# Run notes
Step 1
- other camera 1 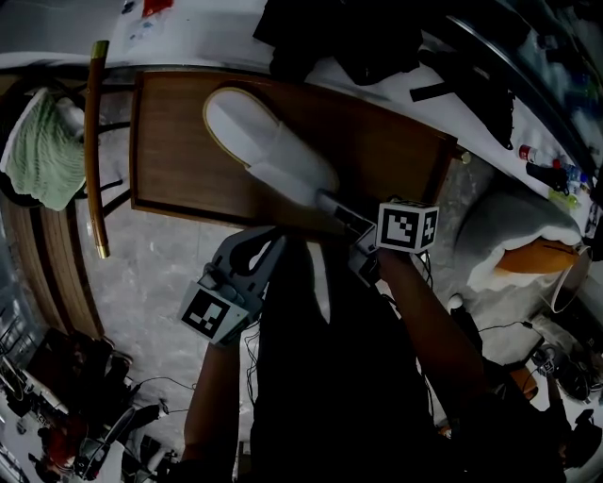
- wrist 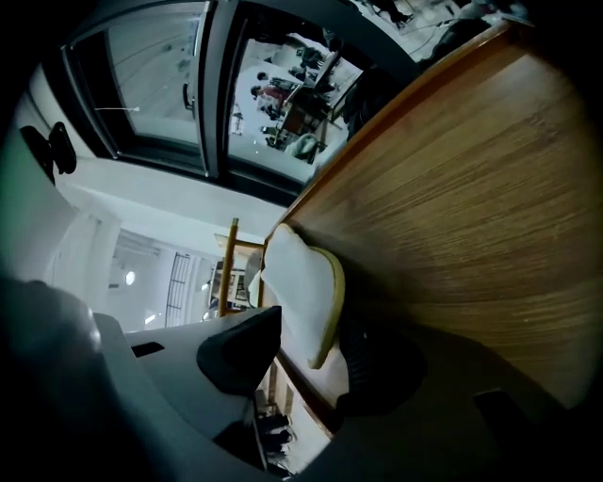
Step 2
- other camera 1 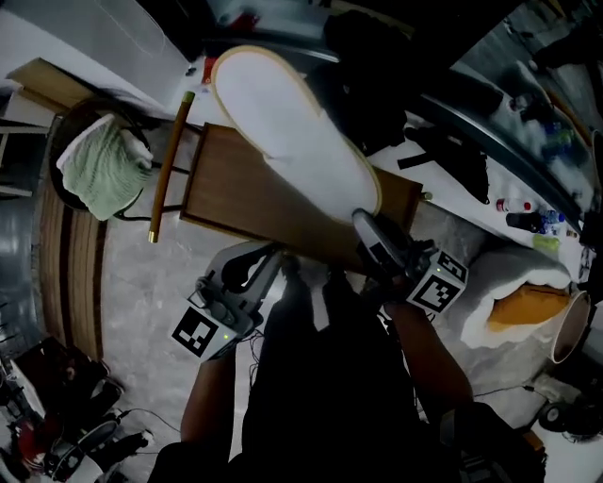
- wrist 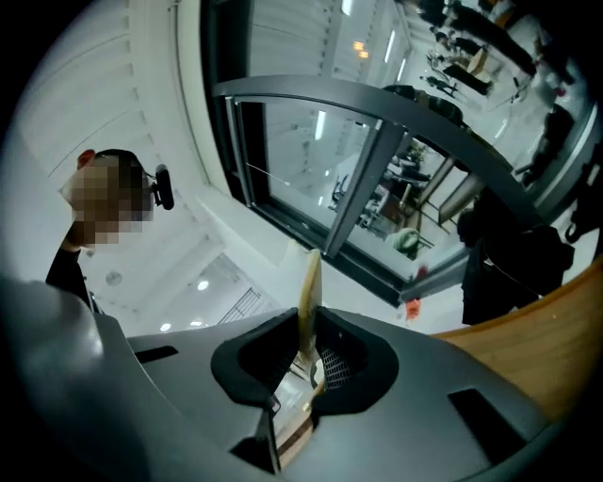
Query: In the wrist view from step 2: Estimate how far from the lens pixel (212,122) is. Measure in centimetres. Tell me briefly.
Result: About 68.6 cm from the camera.
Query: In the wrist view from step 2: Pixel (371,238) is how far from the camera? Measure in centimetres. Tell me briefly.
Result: The depth is 114.5 cm.
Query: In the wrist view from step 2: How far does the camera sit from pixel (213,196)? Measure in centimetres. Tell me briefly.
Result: About 126.9 cm.
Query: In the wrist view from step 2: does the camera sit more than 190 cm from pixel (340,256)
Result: no
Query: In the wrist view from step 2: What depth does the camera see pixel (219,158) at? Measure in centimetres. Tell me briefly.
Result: Its depth is about 90.3 cm.
